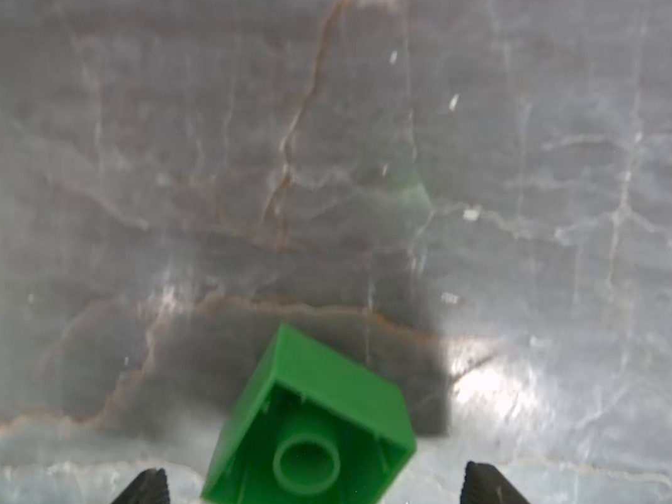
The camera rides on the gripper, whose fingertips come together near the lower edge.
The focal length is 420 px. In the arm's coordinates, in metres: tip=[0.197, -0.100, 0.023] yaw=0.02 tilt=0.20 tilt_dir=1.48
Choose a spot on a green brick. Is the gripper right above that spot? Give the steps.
Green brick: pixel (308, 442)
Where the gripper would land: (316, 496)
Error right in the picture ≈ -0.002 m
Error up in the picture ≈ 0.015 m
Picture right, in the arm's axes = (cos(yaw), sin(yaw)) = (cos(0.02), sin(0.02)) = (1.000, 0.020)
Picture up, in the arm's axes = (-sin(yaw), cos(yaw)) = (-0.020, 1.000)
Move = error right × picture right + error up × picture up = -0.002 × (1.000, 0.020) + 0.015 × (-0.020, 1.000) = (-0.002, 0.015) m
Goal = tip + move = (0.197, -0.100) + (-0.002, 0.015) = (0.195, -0.085) m
Distance to move = √((-0.002)² + 0.015²) = 0.015 m
Lined up (within 0.02 m)? 0.015 < 0.02, so yes
